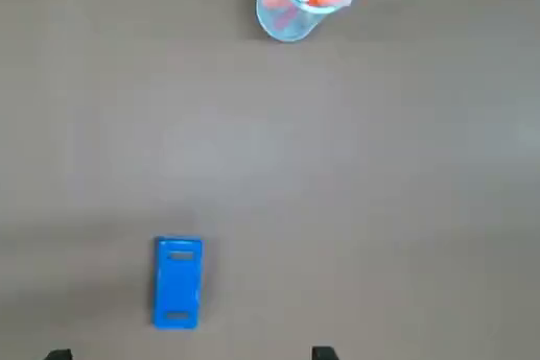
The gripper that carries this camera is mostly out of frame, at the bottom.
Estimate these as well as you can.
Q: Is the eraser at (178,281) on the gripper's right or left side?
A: left
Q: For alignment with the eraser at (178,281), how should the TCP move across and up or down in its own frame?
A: left 4.0 centimeters and down 6.7 centimeters
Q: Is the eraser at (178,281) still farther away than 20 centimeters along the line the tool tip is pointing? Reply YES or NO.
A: YES
